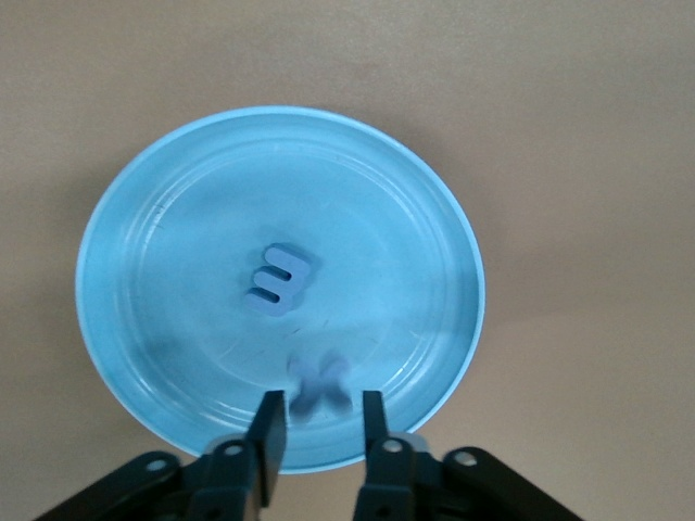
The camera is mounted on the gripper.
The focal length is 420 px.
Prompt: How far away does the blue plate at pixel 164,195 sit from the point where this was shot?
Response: roughly 19.7 centimeters

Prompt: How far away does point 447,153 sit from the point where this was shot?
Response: roughly 20.9 centimeters

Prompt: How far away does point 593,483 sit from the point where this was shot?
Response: roughly 29.0 centimeters

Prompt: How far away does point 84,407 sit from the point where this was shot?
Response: roughly 24.3 centimeters

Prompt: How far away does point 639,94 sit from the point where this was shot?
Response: roughly 20.5 centimeters

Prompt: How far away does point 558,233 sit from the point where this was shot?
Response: roughly 22.7 centimeters

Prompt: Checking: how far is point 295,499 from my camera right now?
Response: roughly 27.6 centimeters

